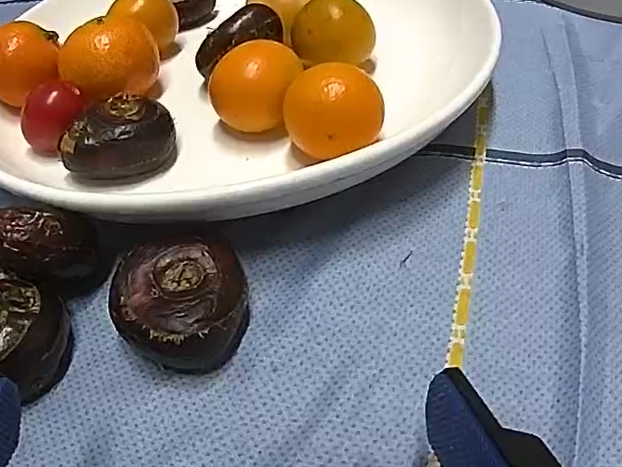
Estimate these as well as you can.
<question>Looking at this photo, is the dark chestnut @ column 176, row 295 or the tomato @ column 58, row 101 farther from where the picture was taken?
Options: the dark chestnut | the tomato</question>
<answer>the tomato</answer>
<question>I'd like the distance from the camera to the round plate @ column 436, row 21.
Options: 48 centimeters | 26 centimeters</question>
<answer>26 centimeters</answer>
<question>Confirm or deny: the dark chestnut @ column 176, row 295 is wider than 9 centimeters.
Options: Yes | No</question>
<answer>No</answer>
